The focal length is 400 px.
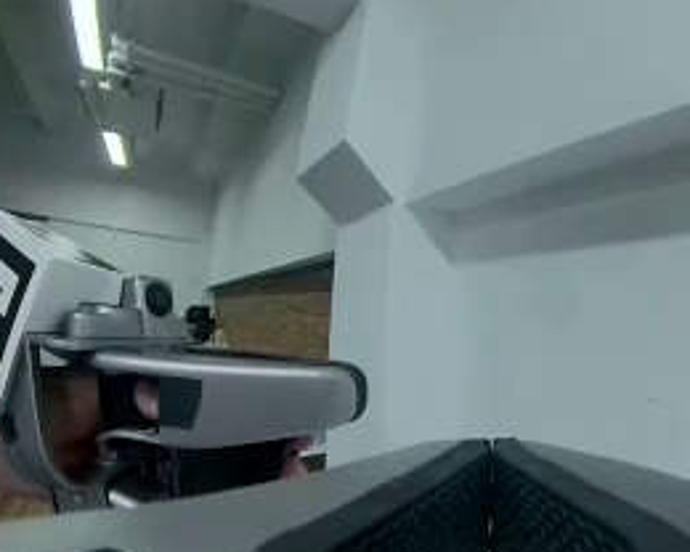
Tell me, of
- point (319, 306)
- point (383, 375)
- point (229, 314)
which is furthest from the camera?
point (229, 314)

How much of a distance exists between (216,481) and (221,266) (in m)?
4.507

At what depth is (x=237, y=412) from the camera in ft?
0.488

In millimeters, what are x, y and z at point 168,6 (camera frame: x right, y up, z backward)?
(-1521, 2002, -2839)

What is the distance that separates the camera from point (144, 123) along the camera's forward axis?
4.262 metres

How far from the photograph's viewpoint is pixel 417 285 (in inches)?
40.87

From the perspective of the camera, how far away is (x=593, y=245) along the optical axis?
65.7cm

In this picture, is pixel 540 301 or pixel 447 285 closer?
pixel 540 301

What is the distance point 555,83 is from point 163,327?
2.271 feet

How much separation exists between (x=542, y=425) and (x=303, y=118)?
2.161 meters

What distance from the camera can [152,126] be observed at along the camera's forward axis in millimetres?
4310

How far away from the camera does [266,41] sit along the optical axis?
2884mm

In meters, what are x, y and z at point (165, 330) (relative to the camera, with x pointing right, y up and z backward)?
(-0.094, -0.028, -0.218)

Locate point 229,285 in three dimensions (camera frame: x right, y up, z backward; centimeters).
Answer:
(-117.7, -10.0, -427.7)

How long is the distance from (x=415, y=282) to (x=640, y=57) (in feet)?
2.438

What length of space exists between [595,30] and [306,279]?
6.550 ft

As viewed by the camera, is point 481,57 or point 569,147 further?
point 481,57

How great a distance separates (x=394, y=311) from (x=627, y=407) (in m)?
0.589

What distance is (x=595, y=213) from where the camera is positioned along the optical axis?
652 millimetres

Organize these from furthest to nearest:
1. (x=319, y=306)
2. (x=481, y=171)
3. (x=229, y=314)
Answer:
(x=229, y=314) → (x=319, y=306) → (x=481, y=171)

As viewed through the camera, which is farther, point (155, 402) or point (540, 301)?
point (540, 301)

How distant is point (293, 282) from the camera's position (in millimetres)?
2558

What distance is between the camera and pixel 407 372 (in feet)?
3.294
